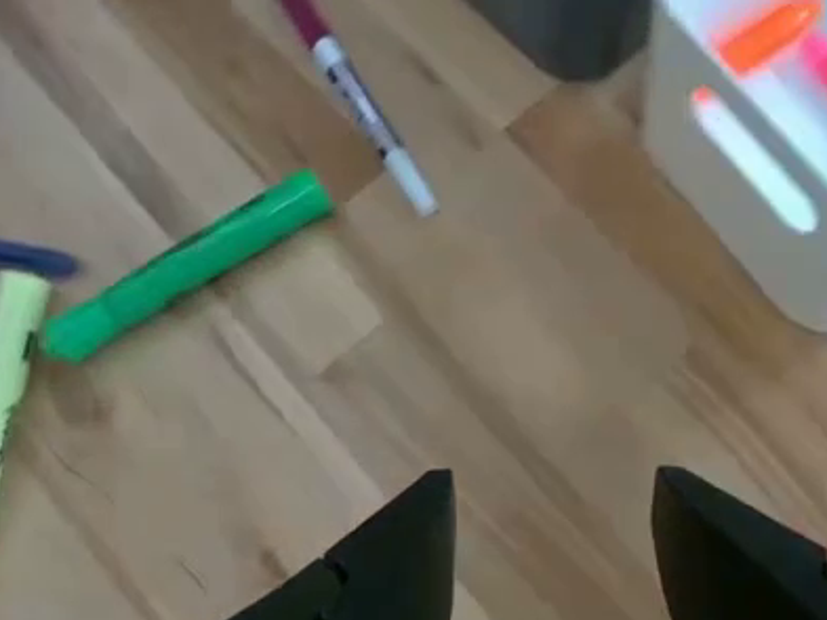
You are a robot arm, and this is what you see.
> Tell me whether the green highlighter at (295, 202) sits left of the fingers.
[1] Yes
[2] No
1
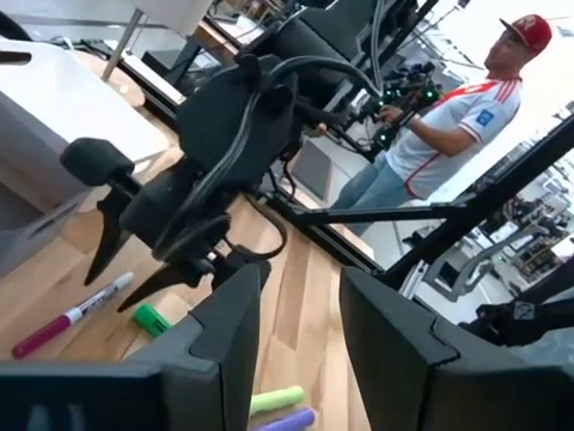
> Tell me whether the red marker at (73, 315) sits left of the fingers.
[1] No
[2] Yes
2
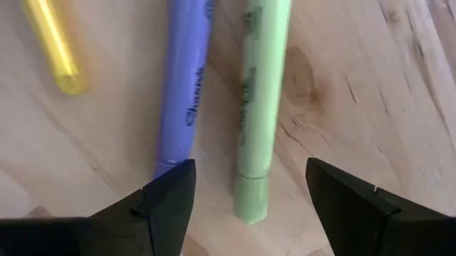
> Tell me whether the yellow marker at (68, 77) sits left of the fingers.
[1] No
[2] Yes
2
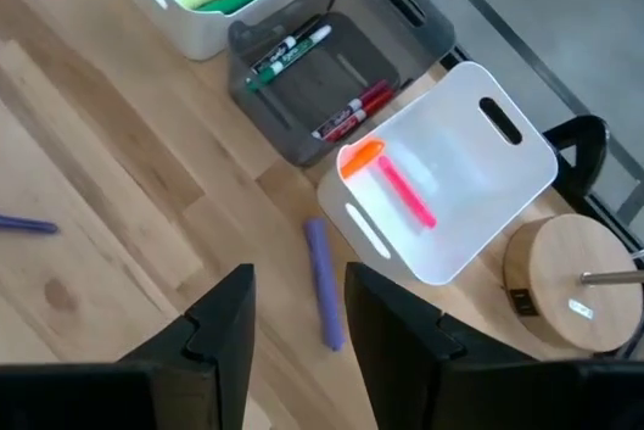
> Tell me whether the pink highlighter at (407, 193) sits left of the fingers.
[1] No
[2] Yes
1
